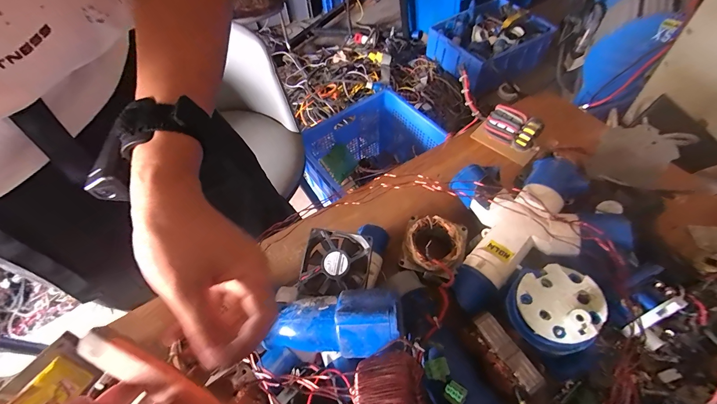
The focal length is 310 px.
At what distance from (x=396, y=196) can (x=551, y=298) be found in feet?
0.866

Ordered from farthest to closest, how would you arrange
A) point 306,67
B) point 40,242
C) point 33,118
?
point 306,67 → point 40,242 → point 33,118

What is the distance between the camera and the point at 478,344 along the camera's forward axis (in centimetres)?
30.8

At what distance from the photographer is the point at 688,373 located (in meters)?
0.341

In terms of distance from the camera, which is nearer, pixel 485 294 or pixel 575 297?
pixel 575 297

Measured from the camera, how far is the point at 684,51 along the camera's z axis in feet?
2.776

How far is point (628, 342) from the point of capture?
0.355m

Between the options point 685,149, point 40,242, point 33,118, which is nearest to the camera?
point 33,118

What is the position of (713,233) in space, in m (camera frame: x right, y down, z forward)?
(0.504, 0.045, 0.433)

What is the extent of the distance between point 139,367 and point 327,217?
311 mm

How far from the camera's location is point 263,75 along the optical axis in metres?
0.886

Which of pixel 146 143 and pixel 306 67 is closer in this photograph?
pixel 146 143

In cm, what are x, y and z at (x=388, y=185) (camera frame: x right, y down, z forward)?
(4.3, -2.3, 43.8)

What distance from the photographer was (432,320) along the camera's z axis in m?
0.326

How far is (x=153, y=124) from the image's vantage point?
0.209 m

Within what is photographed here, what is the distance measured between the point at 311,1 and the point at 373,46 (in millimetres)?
674

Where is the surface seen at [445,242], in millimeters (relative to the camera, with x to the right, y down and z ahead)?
(122, 57, 431)

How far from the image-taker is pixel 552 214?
1.135ft

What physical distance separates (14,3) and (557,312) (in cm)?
44.5

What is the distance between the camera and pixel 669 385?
334 mm

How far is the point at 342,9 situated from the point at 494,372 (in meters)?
2.320

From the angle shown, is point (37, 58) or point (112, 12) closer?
point (37, 58)

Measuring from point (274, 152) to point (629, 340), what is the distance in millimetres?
823
